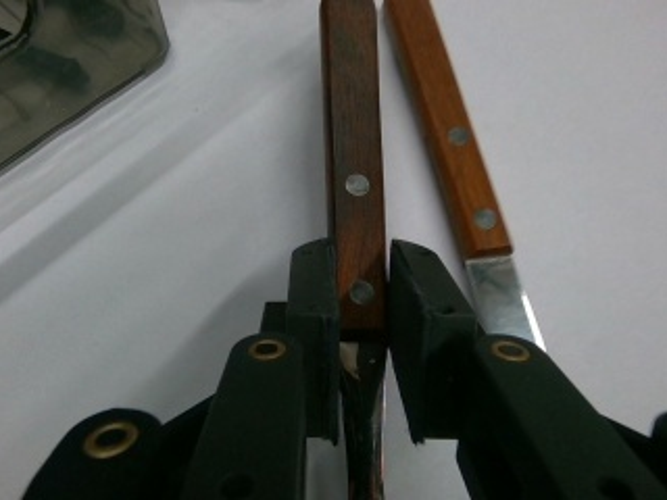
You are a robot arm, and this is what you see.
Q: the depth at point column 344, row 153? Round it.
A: Around 10 cm.
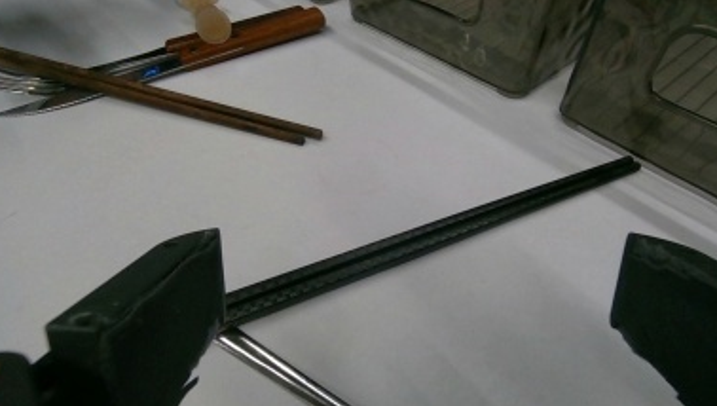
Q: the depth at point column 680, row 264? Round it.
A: Around 7 cm.
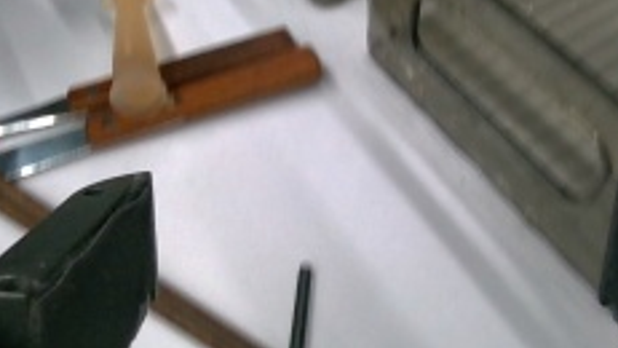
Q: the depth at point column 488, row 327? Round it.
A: Around 19 cm.
